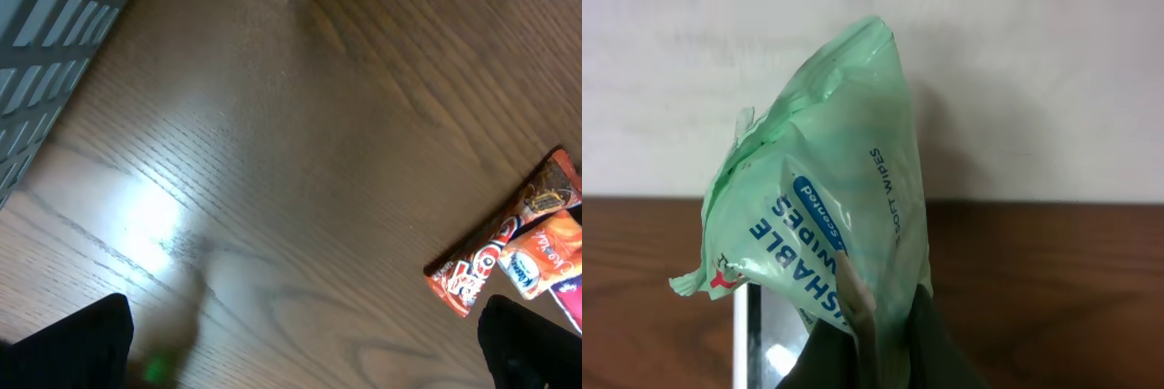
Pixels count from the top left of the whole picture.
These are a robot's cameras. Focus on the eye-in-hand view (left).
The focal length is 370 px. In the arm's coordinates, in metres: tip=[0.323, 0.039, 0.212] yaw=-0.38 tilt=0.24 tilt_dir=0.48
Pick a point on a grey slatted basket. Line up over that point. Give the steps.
Grey slatted basket: at (9, 84)
Going straight down, the gripper lands at: (261, 154)
Error right in the image ≈ -0.110 m
Error up in the image ≈ 0.057 m
Image right, in the arm's axes = (cos(yaw), sin(yaw)) = (cos(-0.38), sin(-0.38)) = (0.929, -0.371)
Image up, in the arm's axes = (-sin(yaw), cos(yaw)) = (0.371, 0.929)
Move = error right × image right + error up × image up = -0.110 × (0.929, -0.371) + 0.057 × (0.371, 0.929) = (-0.081, 0.094) m
Target = tip + move = (0.323, 0.039) + (-0.081, 0.094) = (0.242, 0.133) m
Length of the move = √((-0.081)² + 0.094²) = 0.124 m
Already lined up (within 0.02 m)? 0.124 ≥ 0.02, so no
